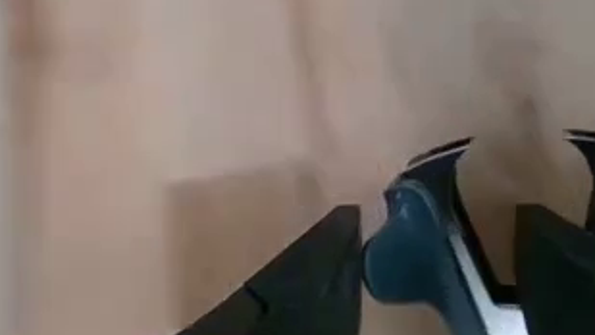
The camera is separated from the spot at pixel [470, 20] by 0.114 m.
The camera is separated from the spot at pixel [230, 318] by 0.070 m.
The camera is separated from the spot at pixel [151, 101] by 0.139 m.
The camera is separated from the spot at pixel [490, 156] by 0.114 m.
